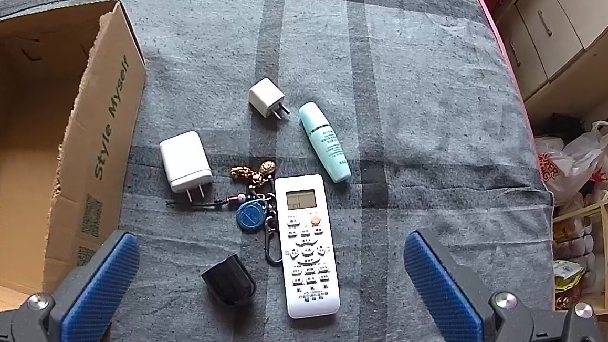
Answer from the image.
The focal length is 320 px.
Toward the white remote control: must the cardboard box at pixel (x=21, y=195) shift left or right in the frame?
right
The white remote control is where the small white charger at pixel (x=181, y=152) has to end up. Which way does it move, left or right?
right
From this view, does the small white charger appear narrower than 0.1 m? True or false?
True
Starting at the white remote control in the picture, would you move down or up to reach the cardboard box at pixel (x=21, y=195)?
up
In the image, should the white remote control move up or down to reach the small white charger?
up
